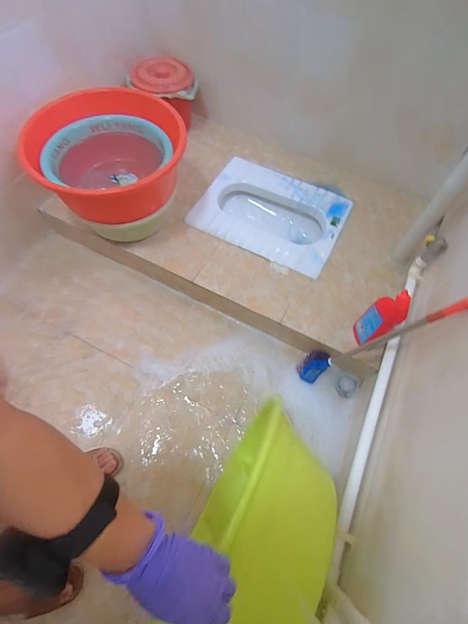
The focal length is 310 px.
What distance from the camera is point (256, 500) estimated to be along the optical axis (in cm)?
48.6

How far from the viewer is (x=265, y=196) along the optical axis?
3.810 ft

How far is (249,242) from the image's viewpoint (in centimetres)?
106.0

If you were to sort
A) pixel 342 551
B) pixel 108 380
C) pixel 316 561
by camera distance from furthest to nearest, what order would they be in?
1. pixel 108 380
2. pixel 342 551
3. pixel 316 561

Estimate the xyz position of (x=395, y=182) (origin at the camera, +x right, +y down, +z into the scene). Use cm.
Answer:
(54.9, -44.1, 106.3)

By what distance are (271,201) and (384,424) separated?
843 millimetres

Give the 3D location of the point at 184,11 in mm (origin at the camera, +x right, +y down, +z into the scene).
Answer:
(-152, -916, 953)

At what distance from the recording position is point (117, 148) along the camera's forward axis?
0.962 m

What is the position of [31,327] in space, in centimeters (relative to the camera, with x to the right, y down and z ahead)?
(-62.4, 4.8, 96.2)

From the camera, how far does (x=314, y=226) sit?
1.143 meters

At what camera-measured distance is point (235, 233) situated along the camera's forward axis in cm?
105.7

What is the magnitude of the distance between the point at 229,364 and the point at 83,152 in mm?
776

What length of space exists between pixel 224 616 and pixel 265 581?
0.501 feet

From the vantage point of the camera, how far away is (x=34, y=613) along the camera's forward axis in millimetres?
661

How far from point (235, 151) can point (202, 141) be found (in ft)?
0.449

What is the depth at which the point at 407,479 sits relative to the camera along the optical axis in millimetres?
548

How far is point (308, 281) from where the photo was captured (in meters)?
0.957

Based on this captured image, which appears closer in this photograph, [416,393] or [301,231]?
[416,393]

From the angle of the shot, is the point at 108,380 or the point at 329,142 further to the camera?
the point at 329,142

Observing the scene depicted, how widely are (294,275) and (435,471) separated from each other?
610mm

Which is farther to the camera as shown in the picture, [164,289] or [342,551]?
[164,289]

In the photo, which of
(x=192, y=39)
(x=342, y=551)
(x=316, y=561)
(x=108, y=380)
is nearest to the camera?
(x=316, y=561)

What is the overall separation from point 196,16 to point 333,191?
27.74 inches
